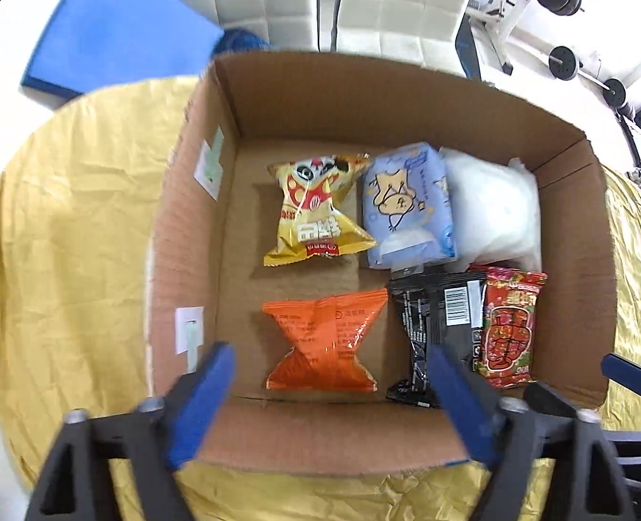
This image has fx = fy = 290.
Tell me the distance from the camera to the spot at (x=316, y=363). (Unit: centimetres) Return JSON.

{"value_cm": 18.6}

Which of the spot at (x=205, y=125) or the spot at (x=563, y=177) is the shorter distance from the camera? Return JSON.

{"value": "spot at (x=205, y=125)"}

For this image, determine the depth of the spot at (x=272, y=96). (Unit: centimetres) Return JSON.

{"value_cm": 20.4}

distance from camera to the spot at (x=220, y=177)? (Unit: centimetres) Return JSON.

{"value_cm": 22.1}

If you measured from the camera, would the spot at (x=522, y=62) or the spot at (x=205, y=98) be closer? Return JSON.

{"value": "spot at (x=205, y=98)"}

